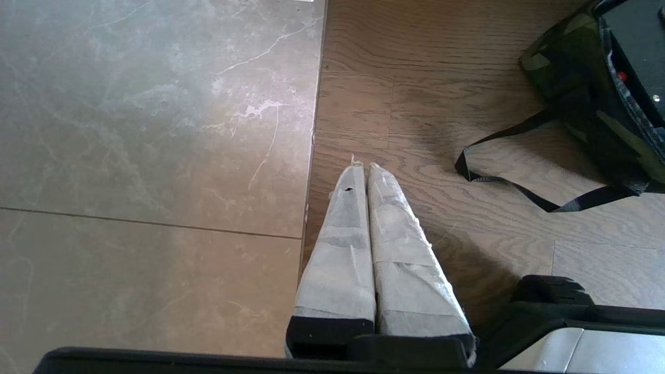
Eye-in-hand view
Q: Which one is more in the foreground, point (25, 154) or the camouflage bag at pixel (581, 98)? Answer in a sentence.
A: The nearer to the camera, of point (25, 154) and the camouflage bag at pixel (581, 98), is the camouflage bag at pixel (581, 98).
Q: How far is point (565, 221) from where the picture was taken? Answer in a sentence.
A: In this image, the depth of point (565, 221) is roughly 22.9 inches.
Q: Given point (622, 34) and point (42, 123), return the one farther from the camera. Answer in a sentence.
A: Seen from the camera, of point (622, 34) and point (42, 123) the further one is point (42, 123).
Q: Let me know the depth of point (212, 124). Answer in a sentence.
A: In camera coordinates, point (212, 124) has a depth of 22.8 inches.
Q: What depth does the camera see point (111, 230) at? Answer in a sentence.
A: From the lens, point (111, 230) is about 22.9 inches away.
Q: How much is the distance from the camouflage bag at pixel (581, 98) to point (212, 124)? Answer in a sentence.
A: The distance from the camouflage bag at pixel (581, 98) to point (212, 124) is 22.7 inches.
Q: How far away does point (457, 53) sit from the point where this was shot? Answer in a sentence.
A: Along the camera's viewing axis, point (457, 53) is 22.9 inches out.
